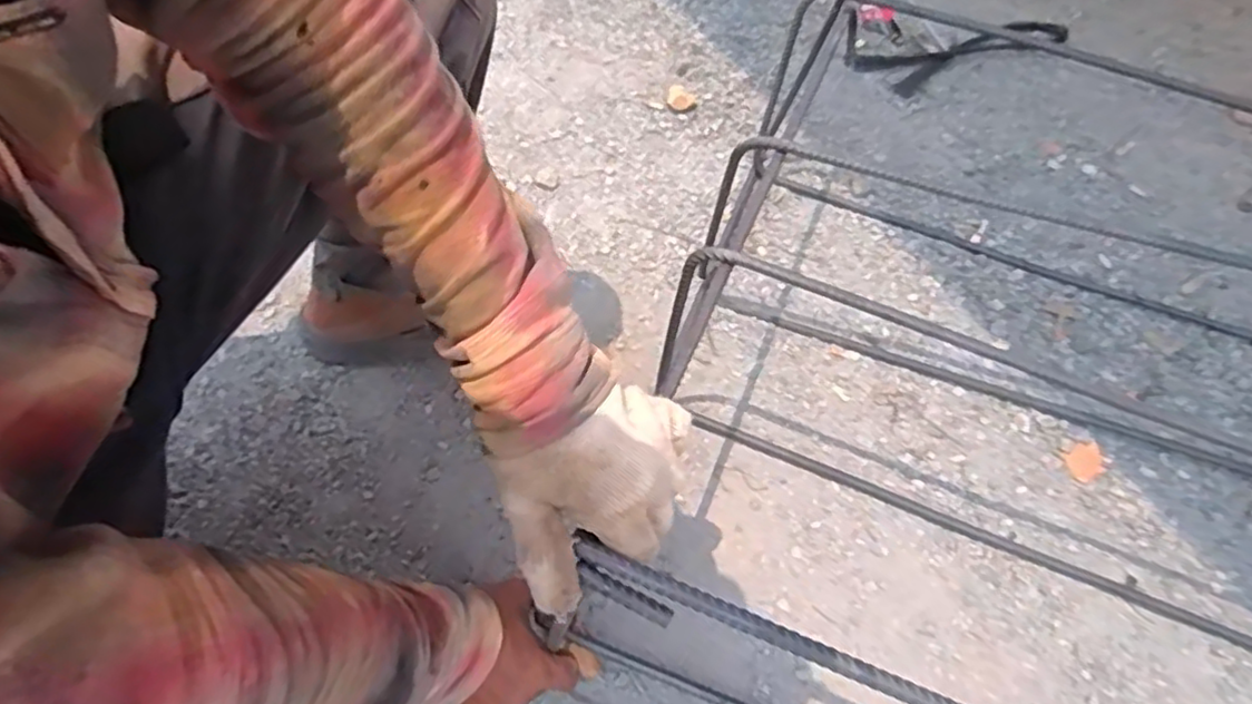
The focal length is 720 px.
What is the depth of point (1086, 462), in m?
0.766
